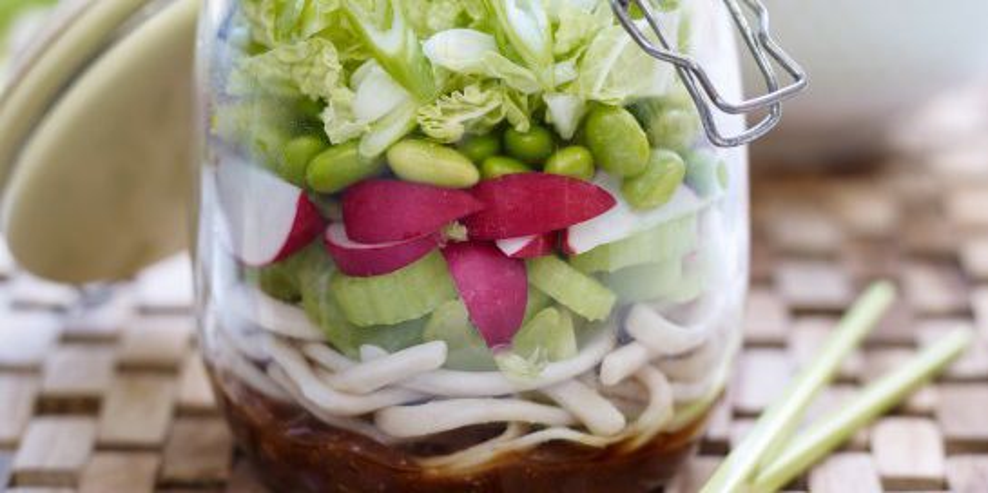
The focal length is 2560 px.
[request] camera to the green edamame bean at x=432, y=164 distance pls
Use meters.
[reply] approximately 0.457m
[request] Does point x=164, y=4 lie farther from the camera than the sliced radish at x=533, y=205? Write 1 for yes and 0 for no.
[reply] 1
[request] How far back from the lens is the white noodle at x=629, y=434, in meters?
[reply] approximately 0.495m
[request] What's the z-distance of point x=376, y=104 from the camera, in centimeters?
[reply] approximately 45.8cm
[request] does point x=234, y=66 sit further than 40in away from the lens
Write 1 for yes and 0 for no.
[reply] 0
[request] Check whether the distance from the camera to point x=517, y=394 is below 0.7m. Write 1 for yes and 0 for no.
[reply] 1
